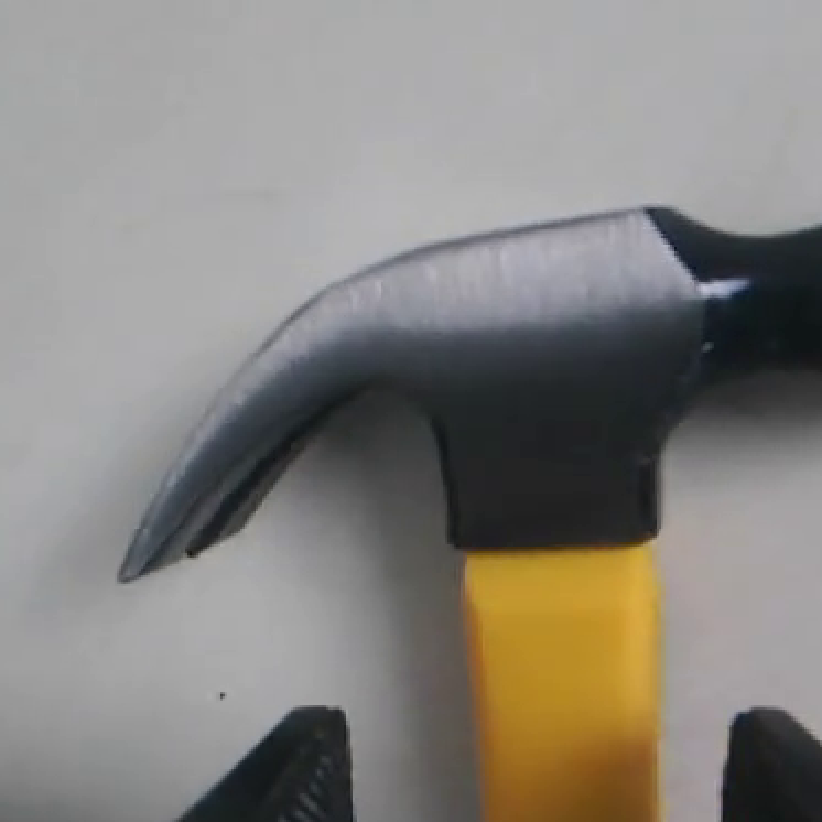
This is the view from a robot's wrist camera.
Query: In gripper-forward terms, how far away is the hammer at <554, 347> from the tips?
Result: about 1.8 centimetres
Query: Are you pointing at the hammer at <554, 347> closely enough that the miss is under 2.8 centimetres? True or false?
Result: false
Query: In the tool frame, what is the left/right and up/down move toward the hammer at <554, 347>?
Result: right by 0.3 centimetres, then up by 4.4 centimetres
